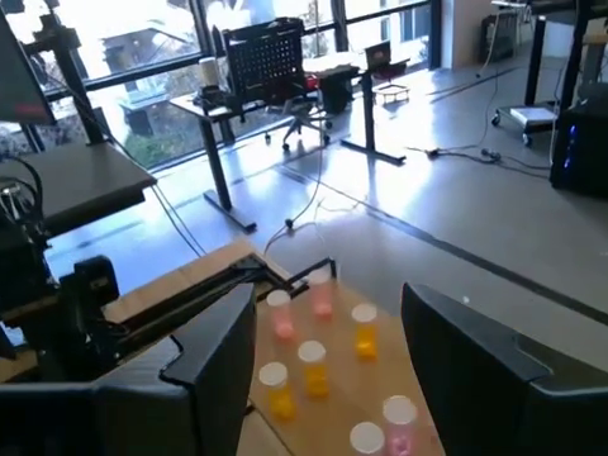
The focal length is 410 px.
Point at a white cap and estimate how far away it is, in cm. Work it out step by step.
Pixel: (366, 432)
Edge pixels: (350, 438), (384, 438)
Size in pixels = 384 − 350 = 34 px
Real size ≈ 2.7 cm
Distance from the camera = focal length × real size ÷ size in pixels = 410 × 2.7 ÷ 34 = 32.6 cm
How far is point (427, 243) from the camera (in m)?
2.238
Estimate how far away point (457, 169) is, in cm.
289.9
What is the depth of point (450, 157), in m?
3.067
